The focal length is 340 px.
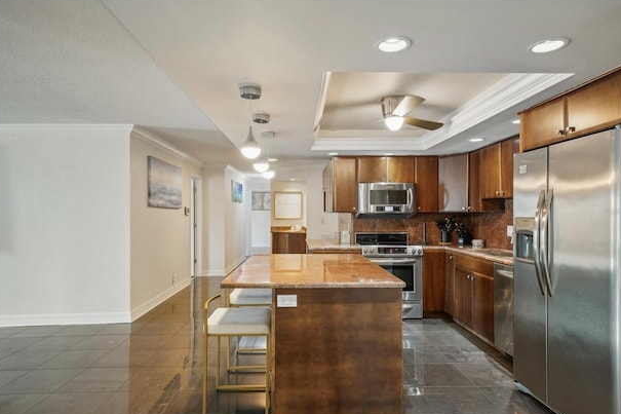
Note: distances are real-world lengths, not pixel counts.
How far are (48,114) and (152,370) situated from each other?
2838 millimetres

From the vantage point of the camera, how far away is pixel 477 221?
4.70 metres

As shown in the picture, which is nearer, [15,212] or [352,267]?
[352,267]

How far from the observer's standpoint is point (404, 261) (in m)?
4.32

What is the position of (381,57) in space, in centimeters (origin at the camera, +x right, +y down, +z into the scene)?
(38, -80, 185)

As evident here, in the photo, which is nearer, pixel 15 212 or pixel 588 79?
pixel 588 79

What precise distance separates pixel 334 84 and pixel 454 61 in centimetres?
115

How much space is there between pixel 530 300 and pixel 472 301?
1356 millimetres

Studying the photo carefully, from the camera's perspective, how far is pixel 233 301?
282 centimetres

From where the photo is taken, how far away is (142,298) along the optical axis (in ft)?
14.3

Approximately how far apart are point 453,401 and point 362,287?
3.85ft

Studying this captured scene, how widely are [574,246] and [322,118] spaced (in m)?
2.60

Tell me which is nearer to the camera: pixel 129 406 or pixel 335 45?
pixel 335 45

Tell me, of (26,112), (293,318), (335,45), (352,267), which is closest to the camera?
(335,45)

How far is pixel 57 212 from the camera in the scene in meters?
4.01

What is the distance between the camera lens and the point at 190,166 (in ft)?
20.3

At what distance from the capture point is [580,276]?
199 cm

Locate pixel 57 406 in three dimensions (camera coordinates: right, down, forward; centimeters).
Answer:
(-172, 136, 233)

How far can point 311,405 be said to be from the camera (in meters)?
2.02

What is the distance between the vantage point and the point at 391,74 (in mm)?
2647

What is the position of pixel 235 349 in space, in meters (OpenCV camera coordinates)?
(-0.72, 1.37, 3.28)

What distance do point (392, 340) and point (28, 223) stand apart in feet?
14.0

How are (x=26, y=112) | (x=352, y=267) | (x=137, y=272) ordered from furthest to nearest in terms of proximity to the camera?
(x=137, y=272), (x=26, y=112), (x=352, y=267)
